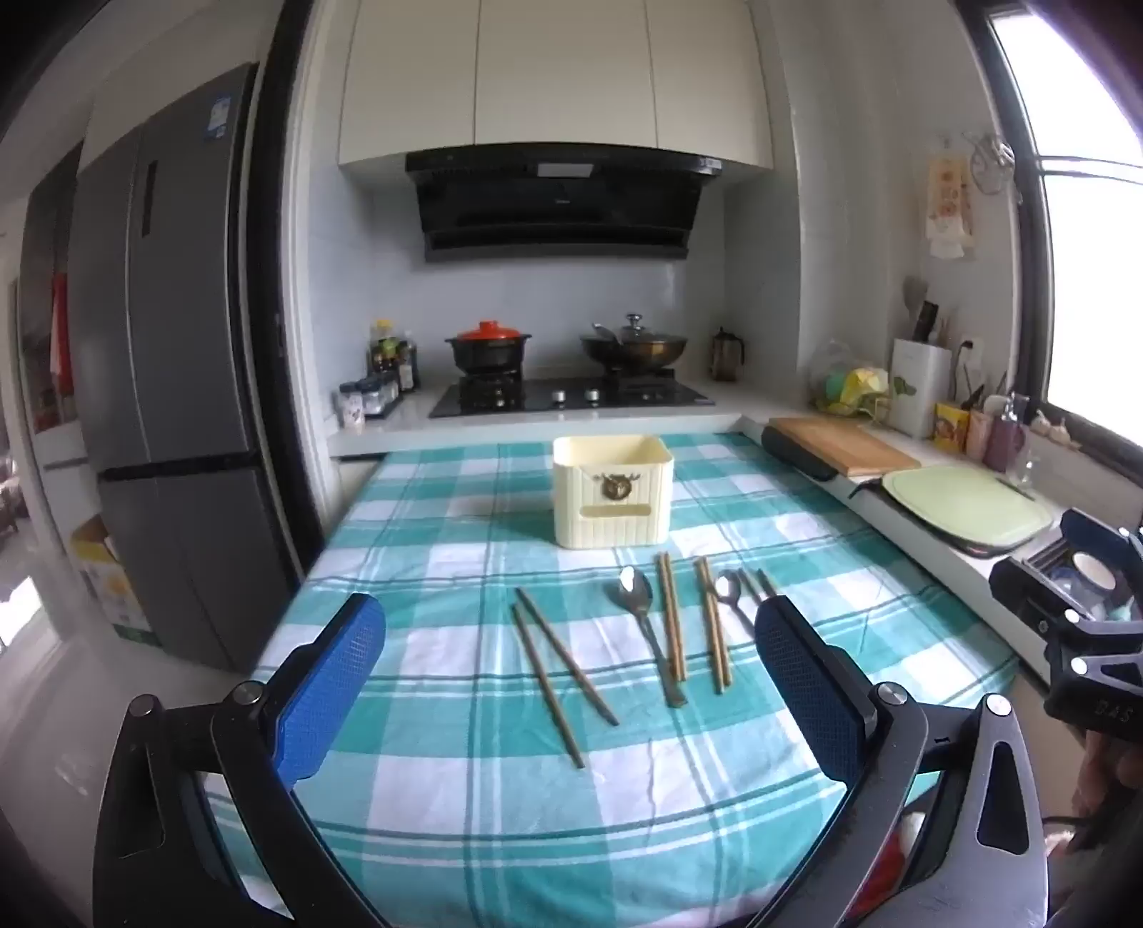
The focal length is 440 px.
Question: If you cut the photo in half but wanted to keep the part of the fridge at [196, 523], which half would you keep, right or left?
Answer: left

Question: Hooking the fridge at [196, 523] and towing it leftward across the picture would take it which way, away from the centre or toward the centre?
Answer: away from the centre

